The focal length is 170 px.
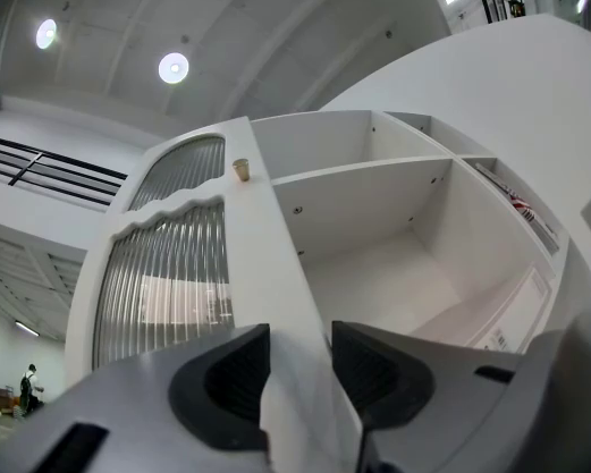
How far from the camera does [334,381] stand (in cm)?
8.8

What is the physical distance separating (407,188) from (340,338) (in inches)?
13.61

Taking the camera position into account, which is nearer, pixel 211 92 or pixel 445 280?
pixel 445 280

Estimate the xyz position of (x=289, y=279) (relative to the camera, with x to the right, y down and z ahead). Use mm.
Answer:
(-4, 31, 120)

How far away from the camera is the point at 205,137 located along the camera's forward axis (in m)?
0.35

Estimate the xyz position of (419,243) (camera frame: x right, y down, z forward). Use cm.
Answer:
(35.3, 1.8, 42.6)

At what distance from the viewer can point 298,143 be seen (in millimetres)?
501

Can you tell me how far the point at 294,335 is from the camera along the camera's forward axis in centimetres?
10.3

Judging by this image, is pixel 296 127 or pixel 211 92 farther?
pixel 211 92

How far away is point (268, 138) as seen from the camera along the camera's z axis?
0.46 meters

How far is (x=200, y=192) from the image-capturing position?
0.646 ft

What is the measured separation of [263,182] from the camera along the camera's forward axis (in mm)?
172

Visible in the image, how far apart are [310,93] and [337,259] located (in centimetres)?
459.9

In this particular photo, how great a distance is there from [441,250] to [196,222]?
1.733ft

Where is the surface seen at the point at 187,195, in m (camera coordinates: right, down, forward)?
(-0.143, -0.055, 0.205)

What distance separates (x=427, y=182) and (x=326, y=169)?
0.25 m

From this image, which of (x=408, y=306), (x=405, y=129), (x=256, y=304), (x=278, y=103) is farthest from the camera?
(x=278, y=103)

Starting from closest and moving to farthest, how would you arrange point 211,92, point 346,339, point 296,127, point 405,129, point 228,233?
point 346,339 < point 228,233 < point 405,129 < point 296,127 < point 211,92

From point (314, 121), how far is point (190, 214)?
456 mm

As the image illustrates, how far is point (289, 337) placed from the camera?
0.10 m

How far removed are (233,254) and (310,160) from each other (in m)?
0.51

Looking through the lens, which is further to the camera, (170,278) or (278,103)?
(278,103)

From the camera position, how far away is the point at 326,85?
3356 mm
